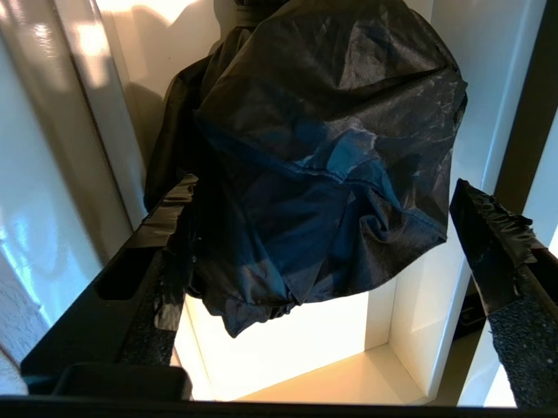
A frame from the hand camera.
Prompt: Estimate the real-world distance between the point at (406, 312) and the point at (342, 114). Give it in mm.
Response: 272 mm.

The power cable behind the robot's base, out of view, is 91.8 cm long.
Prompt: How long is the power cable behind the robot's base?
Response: 91.8 cm

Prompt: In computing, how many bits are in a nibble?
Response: Four bits

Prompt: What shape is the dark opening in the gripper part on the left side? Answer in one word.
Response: Oval

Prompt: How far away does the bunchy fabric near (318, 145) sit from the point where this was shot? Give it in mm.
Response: 112 mm.

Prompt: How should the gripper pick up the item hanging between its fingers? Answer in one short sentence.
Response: Pinch a loose fold gently and lift slowly so it doesn't snag or tear.

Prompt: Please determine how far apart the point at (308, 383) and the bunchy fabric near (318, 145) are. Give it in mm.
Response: 315 mm.

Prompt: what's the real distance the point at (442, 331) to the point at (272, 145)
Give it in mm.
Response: 245 mm.

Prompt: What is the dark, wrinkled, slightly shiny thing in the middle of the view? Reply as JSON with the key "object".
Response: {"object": "fabric"}

